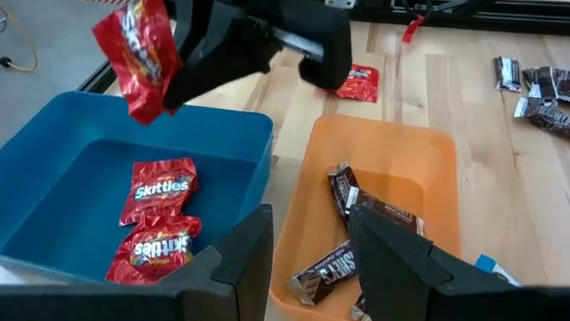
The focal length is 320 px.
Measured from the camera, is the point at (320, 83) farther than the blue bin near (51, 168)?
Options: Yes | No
No
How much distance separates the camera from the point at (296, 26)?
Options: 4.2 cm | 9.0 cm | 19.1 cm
19.1 cm
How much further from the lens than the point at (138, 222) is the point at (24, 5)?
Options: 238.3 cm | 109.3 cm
238.3 cm
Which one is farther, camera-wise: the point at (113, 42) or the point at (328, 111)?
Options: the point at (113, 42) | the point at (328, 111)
the point at (328, 111)
